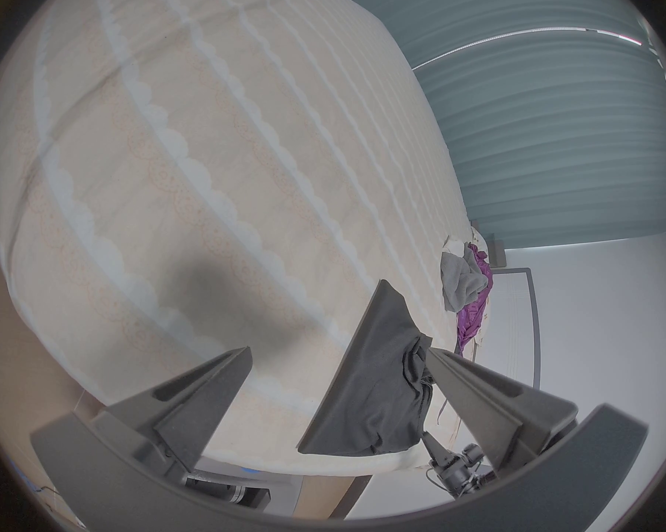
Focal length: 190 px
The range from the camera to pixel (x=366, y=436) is 19.3 cm.
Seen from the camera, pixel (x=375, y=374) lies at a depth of 21.0 cm.
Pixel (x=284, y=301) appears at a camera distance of 15.2 cm.
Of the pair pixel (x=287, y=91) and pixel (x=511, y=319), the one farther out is pixel (x=511, y=319).
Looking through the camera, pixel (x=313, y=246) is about 17.6 cm away.
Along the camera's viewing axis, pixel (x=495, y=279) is 125.6 cm out.
